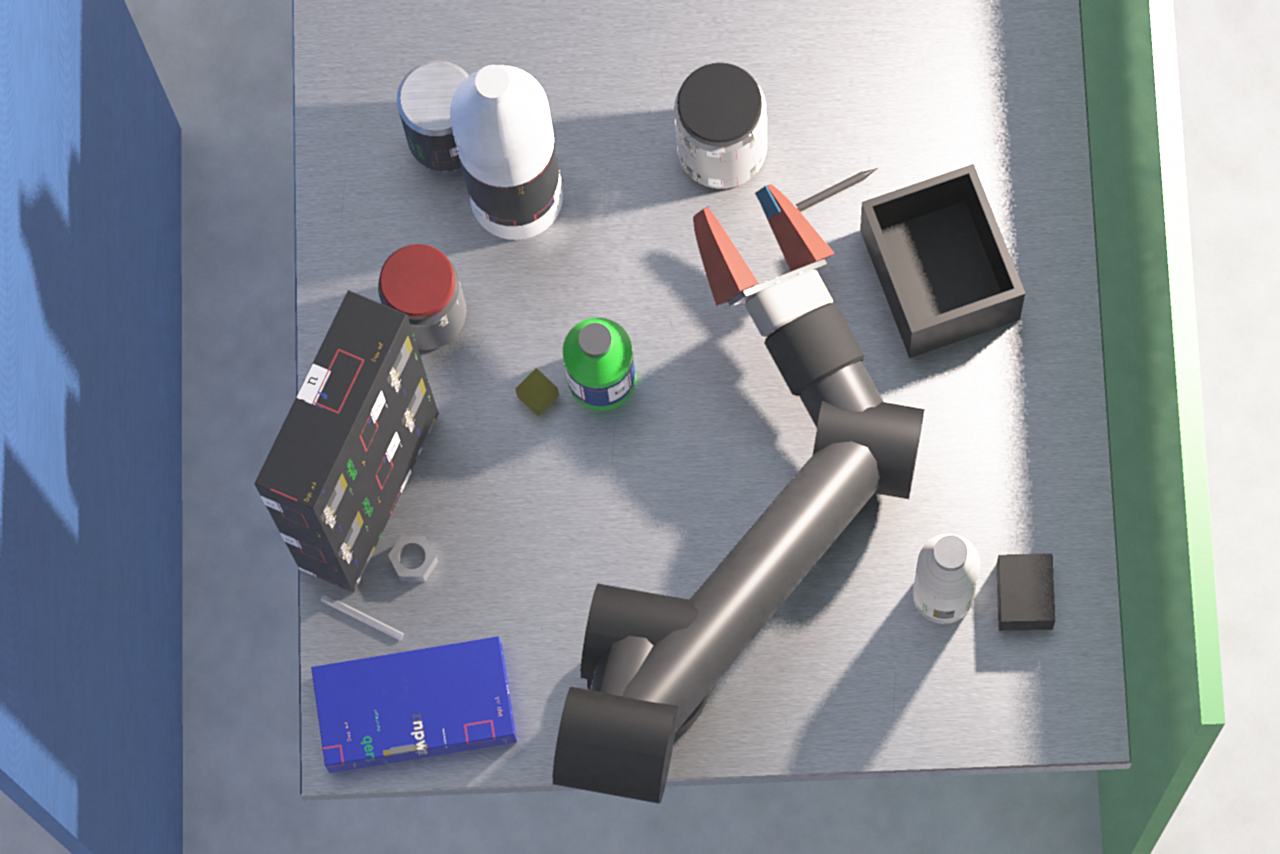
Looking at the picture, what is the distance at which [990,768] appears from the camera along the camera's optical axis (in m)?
3.541

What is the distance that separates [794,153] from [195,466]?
1.058m

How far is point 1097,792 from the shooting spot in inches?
170.79

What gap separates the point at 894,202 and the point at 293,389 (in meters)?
1.101

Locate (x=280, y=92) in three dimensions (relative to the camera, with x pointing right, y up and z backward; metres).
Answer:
(-0.422, 0.393, -4.589)

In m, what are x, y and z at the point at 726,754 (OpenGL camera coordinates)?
(0.079, -0.297, -3.552)

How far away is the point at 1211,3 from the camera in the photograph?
15.016 feet

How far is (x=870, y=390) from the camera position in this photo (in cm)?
352.2

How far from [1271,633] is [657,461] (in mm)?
1040

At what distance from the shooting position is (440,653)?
3.546 metres

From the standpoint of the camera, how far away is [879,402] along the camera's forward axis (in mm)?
3524

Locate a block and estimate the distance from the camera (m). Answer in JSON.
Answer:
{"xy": [537, 392], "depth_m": 3.619}

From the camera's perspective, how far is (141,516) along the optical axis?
13.640ft

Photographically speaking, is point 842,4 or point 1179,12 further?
point 1179,12

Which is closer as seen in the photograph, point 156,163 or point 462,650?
point 462,650

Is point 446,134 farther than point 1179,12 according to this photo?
No

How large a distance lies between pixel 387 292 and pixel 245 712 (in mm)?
965

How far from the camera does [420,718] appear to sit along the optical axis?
3.531 metres

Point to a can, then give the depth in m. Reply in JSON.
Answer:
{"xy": [430, 113], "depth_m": 3.607}
